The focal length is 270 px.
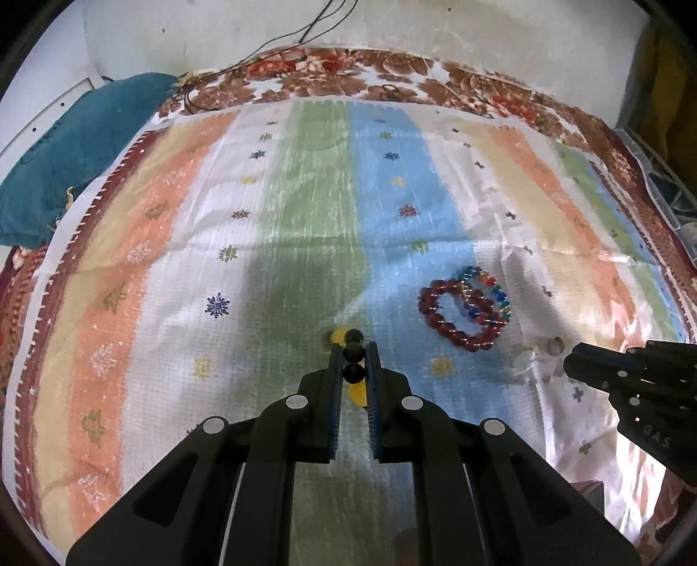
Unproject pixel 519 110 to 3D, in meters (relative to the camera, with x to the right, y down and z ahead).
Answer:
(0.475, -0.506, 0.531)

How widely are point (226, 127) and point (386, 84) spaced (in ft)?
1.31

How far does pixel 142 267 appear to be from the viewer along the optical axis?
227 mm

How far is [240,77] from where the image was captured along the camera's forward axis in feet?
1.69

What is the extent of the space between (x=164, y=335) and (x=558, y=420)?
0.36 metres

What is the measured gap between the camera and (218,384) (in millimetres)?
177

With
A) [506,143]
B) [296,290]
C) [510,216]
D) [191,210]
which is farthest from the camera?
[506,143]

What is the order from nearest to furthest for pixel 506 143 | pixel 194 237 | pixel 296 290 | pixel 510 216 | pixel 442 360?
1. pixel 442 360
2. pixel 296 290
3. pixel 194 237
4. pixel 510 216
5. pixel 506 143

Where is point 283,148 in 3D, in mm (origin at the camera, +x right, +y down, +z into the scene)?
(-102, -203, 345)

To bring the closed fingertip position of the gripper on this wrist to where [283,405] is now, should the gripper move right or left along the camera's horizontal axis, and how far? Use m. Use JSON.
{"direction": "left", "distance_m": 0.020}

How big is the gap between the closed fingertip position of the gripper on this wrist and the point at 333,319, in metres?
0.09

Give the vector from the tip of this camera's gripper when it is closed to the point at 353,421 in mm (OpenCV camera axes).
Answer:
(0, 61, 43)

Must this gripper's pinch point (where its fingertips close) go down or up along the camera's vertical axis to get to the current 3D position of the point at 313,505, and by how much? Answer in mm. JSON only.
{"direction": "down", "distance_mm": 111}

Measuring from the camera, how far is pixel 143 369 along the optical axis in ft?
0.56

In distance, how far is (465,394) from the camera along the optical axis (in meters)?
0.19

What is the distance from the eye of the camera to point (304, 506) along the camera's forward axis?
133mm

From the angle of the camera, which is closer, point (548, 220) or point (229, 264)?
point (229, 264)

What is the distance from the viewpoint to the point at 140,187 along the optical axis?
12.00 inches

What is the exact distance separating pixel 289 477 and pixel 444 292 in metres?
0.21

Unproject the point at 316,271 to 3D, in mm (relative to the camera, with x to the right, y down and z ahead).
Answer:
(-34, -15, 242)

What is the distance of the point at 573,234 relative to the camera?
0.983 ft

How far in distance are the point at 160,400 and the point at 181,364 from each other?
0.04 m

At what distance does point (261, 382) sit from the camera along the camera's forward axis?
0.599 ft

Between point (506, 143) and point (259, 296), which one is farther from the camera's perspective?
point (506, 143)

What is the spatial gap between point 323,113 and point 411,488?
1.788 feet

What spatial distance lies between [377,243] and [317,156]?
0.570 feet

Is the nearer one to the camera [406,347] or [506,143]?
[406,347]
